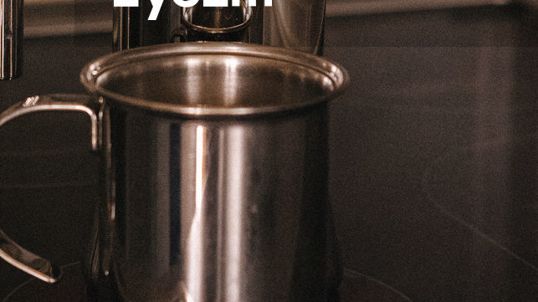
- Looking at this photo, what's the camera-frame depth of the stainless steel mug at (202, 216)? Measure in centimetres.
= 60
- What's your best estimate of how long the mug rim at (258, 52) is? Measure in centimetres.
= 9
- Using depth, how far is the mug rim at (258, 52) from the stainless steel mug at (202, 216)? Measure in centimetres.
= 8
